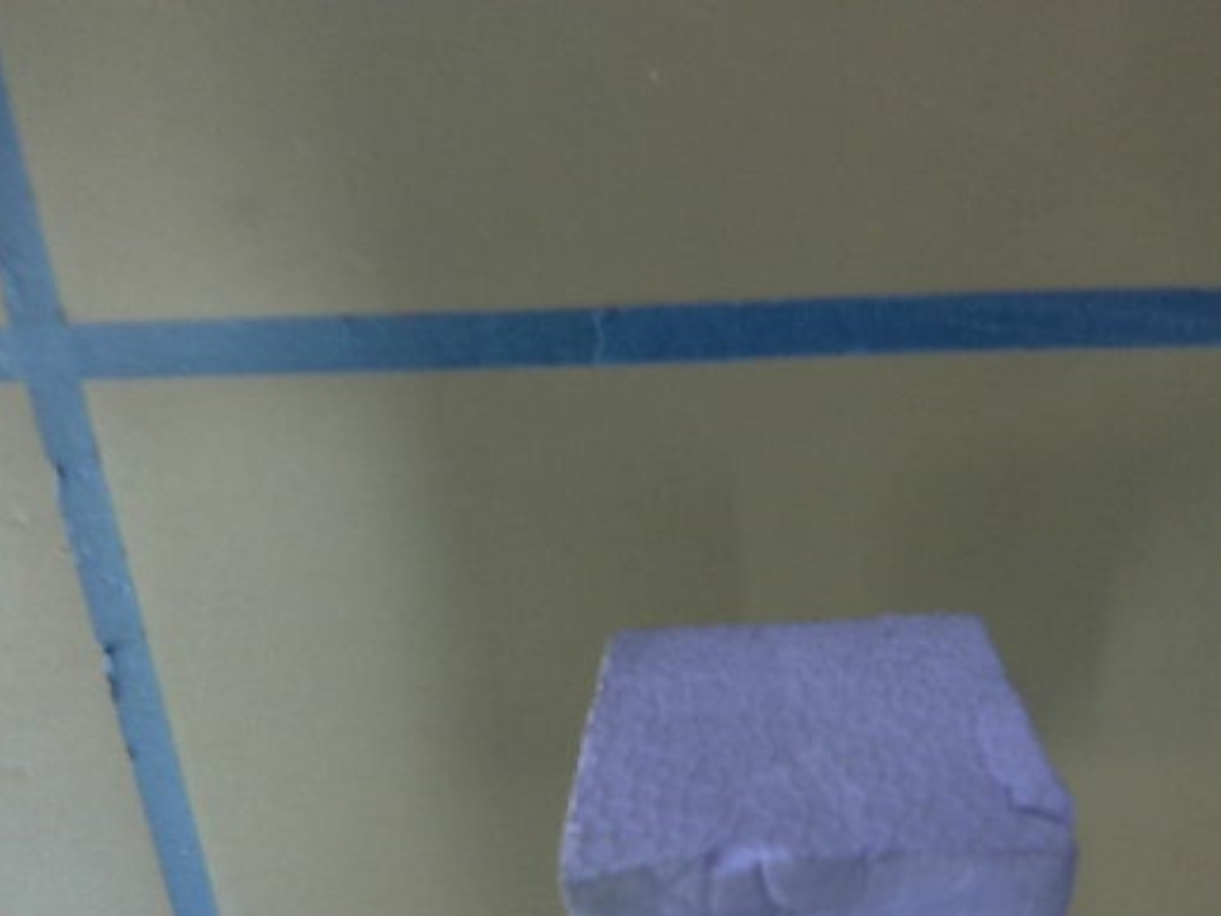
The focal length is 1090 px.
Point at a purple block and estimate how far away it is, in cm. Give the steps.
Location: (819, 865)
Opposite edges: (561, 875), (1070, 875)
Span in pixels = 1070 − 561 = 509 px
Actual span ≈ 5.9 cm
Depth = focal length × actual span / span in pixels = 1090 × 5.9 / 509 = 12.6 cm
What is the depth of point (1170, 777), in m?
0.239
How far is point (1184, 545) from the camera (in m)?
0.219
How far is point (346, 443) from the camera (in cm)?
21.3
